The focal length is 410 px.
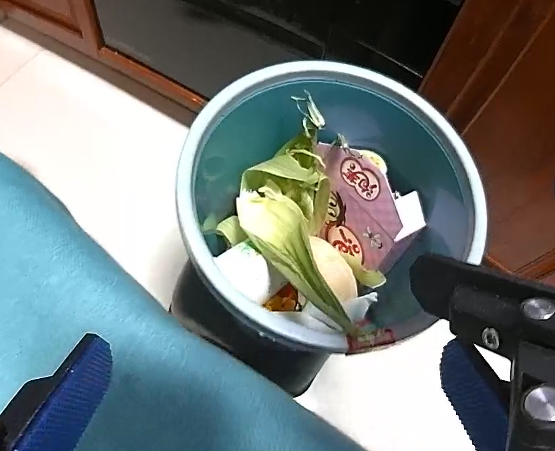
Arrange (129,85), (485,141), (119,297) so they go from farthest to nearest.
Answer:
(129,85), (485,141), (119,297)

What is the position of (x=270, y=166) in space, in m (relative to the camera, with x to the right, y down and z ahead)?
(-0.007, -0.053, 0.367)

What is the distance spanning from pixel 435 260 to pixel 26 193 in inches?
8.52

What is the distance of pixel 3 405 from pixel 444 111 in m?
0.48

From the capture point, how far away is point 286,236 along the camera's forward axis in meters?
0.38

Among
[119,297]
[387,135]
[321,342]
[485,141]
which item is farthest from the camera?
[485,141]

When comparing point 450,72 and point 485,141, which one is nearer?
point 450,72

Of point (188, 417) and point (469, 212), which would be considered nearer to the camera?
point (188, 417)

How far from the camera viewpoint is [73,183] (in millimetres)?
738

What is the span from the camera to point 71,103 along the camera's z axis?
2.675 ft

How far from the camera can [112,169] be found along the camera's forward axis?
75.9 centimetres

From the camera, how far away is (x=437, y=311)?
0.11m

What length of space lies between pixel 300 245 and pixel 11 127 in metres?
0.79

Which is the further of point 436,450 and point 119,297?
point 436,450

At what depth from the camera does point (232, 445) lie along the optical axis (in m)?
0.16

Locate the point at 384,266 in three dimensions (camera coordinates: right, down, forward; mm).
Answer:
(104, 40, 392)

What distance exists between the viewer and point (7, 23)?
35.86 inches

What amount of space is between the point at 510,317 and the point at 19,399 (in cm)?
11.0

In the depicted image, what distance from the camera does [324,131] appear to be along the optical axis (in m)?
0.39

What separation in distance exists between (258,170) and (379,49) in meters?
0.20

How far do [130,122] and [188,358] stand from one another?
0.74m

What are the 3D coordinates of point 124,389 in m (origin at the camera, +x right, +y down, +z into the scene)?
(-0.068, 0.073, 0.164)

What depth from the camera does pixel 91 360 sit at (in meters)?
0.10
